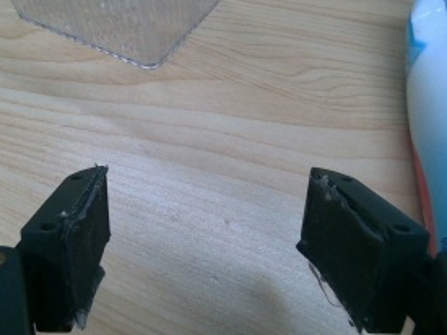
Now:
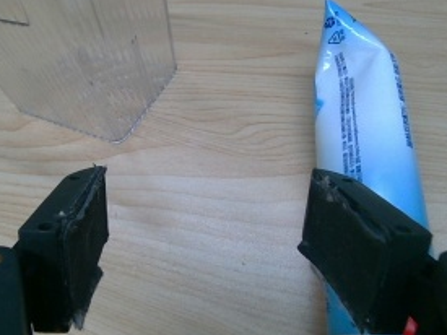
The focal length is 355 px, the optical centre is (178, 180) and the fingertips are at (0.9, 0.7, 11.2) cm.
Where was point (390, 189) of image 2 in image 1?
out of view
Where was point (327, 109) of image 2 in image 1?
[432, 52]
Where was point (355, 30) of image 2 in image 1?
out of view
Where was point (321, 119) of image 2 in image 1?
[422, 63]
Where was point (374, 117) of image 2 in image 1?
out of view
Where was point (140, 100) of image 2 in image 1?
[179, 24]
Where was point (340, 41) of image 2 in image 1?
out of view
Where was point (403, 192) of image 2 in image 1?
out of view
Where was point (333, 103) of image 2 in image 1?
[441, 44]
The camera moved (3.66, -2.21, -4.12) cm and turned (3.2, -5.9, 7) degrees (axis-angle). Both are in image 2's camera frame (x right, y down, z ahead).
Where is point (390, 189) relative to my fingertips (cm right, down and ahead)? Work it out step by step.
Match in image 1: out of view, so can't triangulate
Depth ≈ 13.5 cm
Right of the camera = (x − centre x) × depth ÷ focal length = (390 − 178) × 13.5 ÷ 355 = 8.1 cm
Down from the camera = (y − centre y) × depth ÷ focal length = (189 − 180) × 13.5 ÷ 355 = 0.3 cm
Offset = (right, down, depth) − fingertips = (8.1, 0.3, 13.5) − (0.9, 0.7, 11.2) = (7.2, -0.4, 2.3) cm
Between the fingers? no
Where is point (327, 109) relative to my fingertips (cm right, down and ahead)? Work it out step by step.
Match in image 1: (432, 52)
Lens distortion: small
Corrected for the turn = (432, 52) rotated by (-3.2, 5.9, -7) degrees = (467, 31)
Disparity in x = 467 − 327 = 140 px
Pixels from centre = 467 − 178 = 289 px
Depth = (focal length × move right − pixels from centre × move ahead) ÷ disparity = (355 × 3.66 − 289 × (-4.12)) ÷ 140 = (1299.3 − (-1190.68)) ÷ 140 = 2489.98 ÷ 140 = 17.8 cm
Right of the camera = (x − centre x) × depth ÷ focal length = (327 − 178) × 17.8 ÷ 355 = 7.5 cm
Down from the camera = (y − centre y) × depth ÷ focal length = (109 − 180) × 17.8 ÷ 355 = -3.6 cm
Offset = (right, down, depth) − fingertips = (7.5, -3.6, 17.8) − (0.9, 0.7, 11.2) = (6.6, -4.3, 6.6) cm
Between the fingers? no
